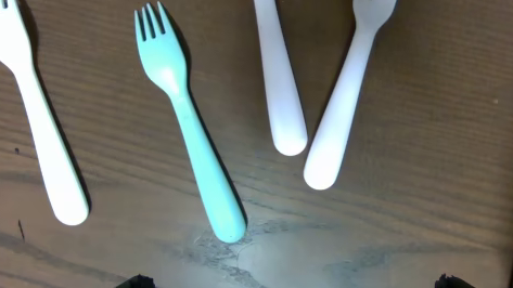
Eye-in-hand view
Question: How far does the teal fork @ <163, 59> lie from the point of view of this shot? No need to be exact.
Answer: 21 cm or so.

Question: How far does the white handle @ <324, 160> lie from the point of view of this shot? No need to be exact.
Answer: 23 cm or so.

Question: How far does the white fork @ <3, 31> lie from the point of view of this shot? No need to be exact.
Answer: 21 cm or so.

